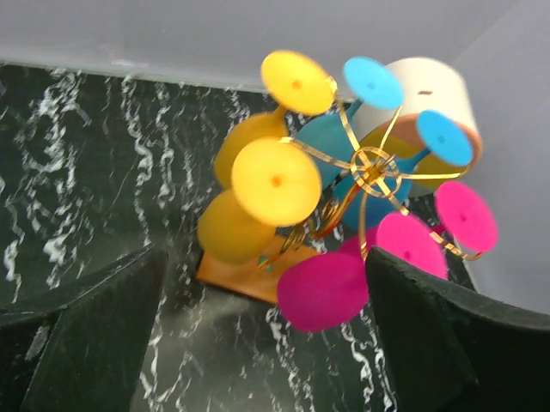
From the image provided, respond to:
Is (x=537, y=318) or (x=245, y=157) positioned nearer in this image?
(x=537, y=318)

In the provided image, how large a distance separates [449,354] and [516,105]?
0.866 m

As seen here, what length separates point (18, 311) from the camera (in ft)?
0.246

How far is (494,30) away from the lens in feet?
2.548

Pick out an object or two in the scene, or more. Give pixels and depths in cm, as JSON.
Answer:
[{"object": "rack", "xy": [259, 284], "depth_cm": 55.6}]

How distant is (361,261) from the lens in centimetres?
33.5

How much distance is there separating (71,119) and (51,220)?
18.9 cm

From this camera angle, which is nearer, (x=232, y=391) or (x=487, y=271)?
(x=232, y=391)

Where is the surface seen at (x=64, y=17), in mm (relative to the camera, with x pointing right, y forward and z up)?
(-342, 557, 320)

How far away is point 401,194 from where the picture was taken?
17.31 inches

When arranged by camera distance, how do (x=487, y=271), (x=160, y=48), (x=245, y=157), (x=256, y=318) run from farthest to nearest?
(x=487, y=271), (x=160, y=48), (x=256, y=318), (x=245, y=157)

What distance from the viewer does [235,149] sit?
0.385m

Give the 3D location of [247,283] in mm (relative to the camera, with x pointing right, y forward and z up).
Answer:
(-34, 549, -123)

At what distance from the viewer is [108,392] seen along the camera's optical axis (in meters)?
0.096

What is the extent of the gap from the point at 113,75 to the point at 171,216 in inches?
12.38

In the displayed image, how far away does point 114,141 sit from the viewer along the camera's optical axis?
0.588m

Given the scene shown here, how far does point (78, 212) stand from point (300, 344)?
1.356ft

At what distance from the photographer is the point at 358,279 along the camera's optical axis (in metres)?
0.317
